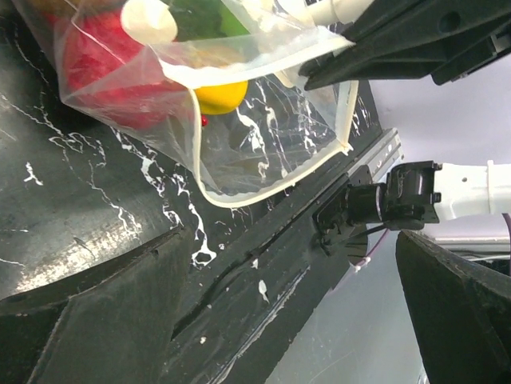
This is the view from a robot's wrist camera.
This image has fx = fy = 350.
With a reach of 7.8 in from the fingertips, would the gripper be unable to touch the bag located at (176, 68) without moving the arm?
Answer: nope
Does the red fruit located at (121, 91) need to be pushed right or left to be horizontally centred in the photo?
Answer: right
